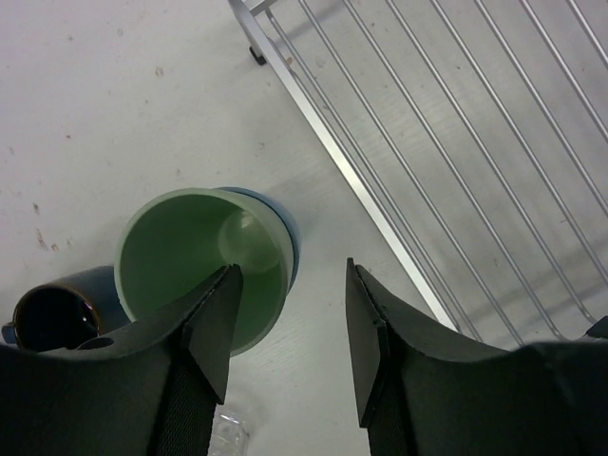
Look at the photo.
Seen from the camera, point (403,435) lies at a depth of 76 mm.
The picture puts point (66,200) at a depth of 323 mm.
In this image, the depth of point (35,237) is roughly 329 mm.
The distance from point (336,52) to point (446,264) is 192 mm.
